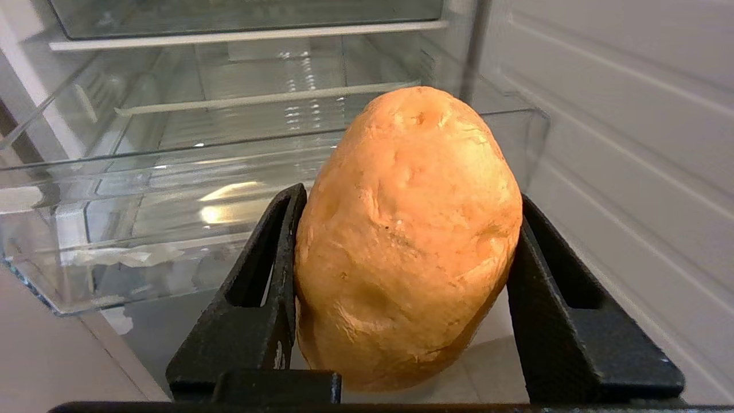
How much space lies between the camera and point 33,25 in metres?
0.401

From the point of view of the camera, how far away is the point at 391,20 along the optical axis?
553 millimetres

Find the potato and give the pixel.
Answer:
[407, 240]

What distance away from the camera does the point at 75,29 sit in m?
0.413
